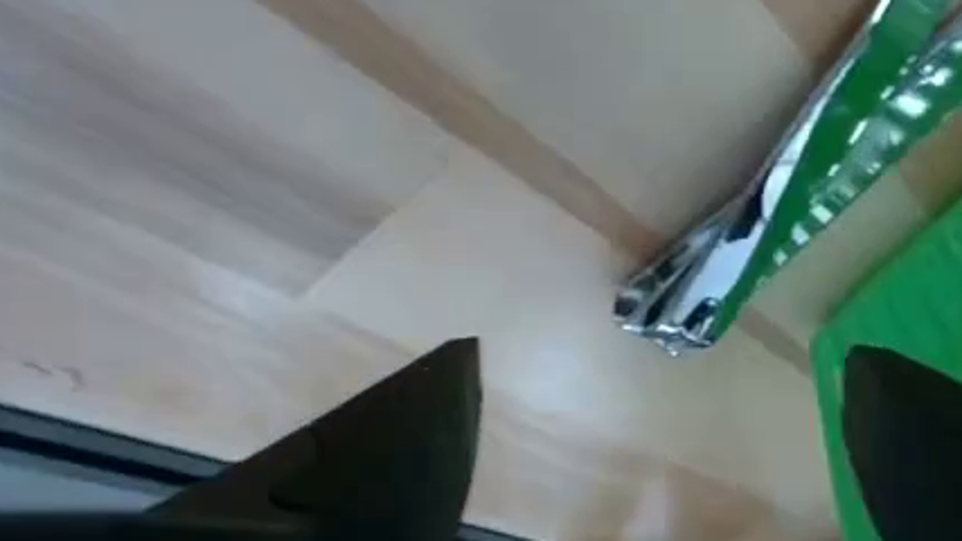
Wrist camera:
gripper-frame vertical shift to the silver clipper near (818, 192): 23 millimetres up
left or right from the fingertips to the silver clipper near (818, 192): right
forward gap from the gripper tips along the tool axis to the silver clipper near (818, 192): 15 millimetres
